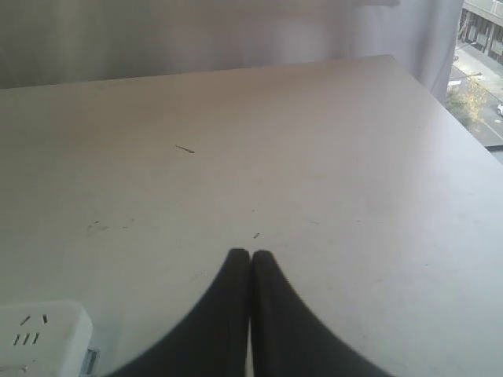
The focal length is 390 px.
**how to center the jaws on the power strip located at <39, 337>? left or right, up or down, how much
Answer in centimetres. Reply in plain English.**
13.3 centimetres to the left and 11.5 centimetres down should do it.

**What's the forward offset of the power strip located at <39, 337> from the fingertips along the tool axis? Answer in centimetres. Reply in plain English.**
I'd say 9.7 centimetres.

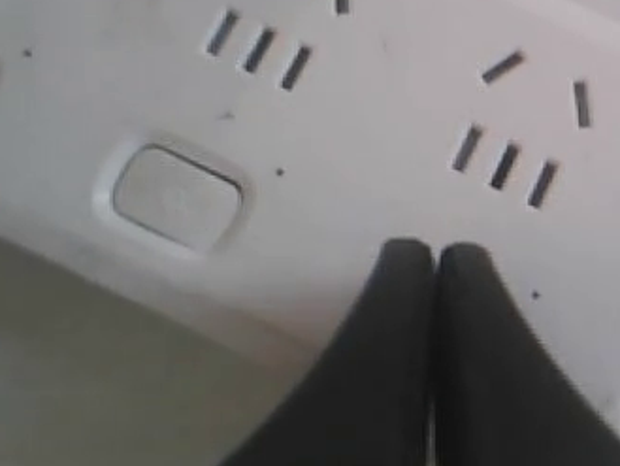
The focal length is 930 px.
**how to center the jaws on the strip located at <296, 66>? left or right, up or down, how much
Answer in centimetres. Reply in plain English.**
2.2 centimetres to the left and 2.9 centimetres up should do it.

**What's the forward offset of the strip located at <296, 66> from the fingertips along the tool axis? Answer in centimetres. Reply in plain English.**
I'd say 3.3 centimetres.

